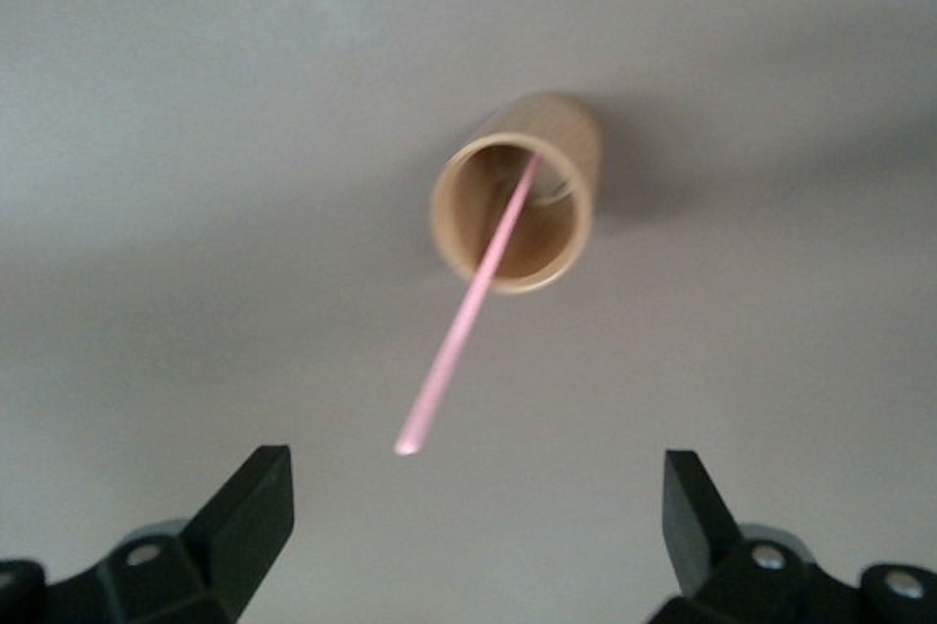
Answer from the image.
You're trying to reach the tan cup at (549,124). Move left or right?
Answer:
right
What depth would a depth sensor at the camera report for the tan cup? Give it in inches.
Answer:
12.9
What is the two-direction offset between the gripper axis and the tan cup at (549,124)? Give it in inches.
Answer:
1.0 to the right and 3.8 up
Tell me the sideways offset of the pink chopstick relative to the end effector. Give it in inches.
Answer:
1.4 to the left
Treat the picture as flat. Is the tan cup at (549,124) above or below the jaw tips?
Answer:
above
